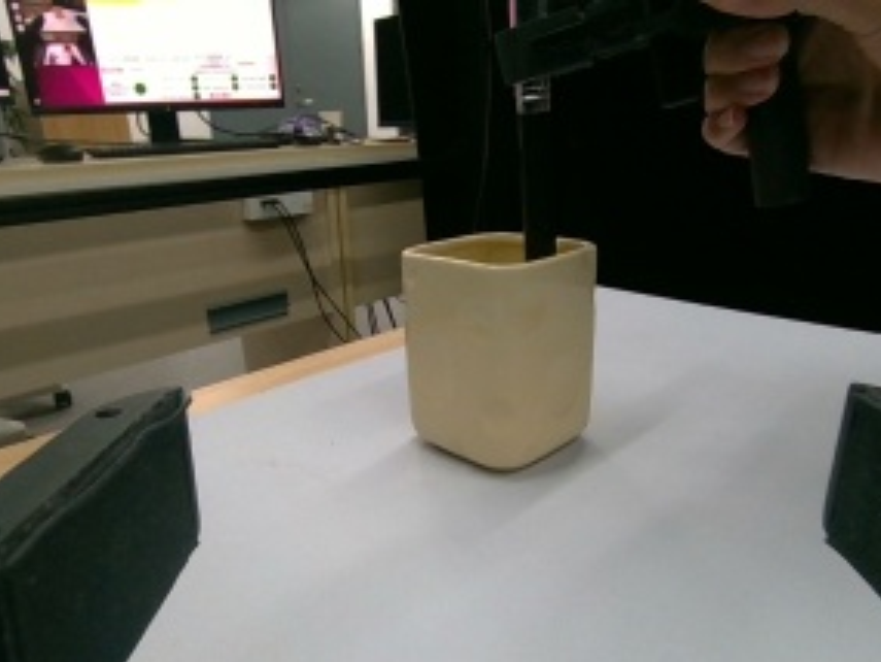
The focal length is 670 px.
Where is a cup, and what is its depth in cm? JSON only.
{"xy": [499, 351], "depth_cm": 31.8}
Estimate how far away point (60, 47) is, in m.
1.49
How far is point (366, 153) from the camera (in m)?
1.53
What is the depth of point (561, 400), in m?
0.35
